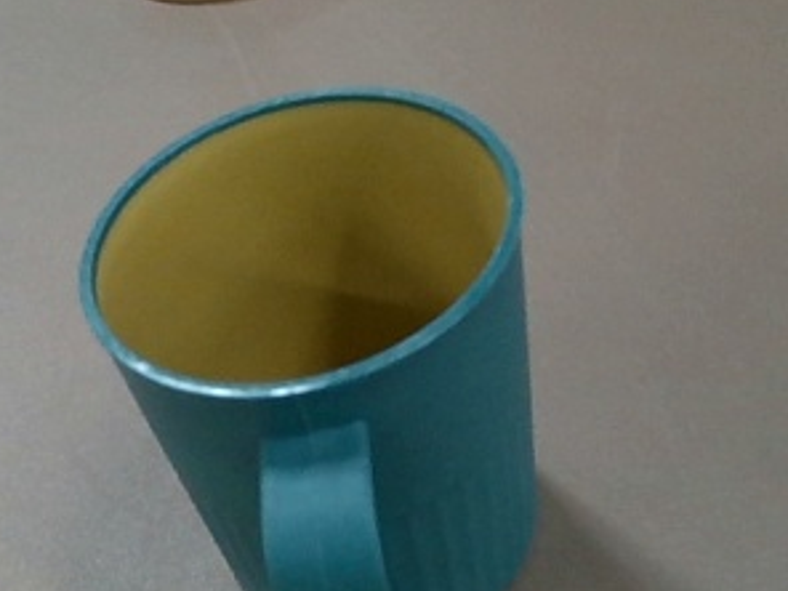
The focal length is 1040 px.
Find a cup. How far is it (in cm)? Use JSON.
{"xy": [323, 395], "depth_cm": 16.1}
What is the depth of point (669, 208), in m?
0.307
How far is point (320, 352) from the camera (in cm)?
26.2
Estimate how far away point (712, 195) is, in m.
0.306
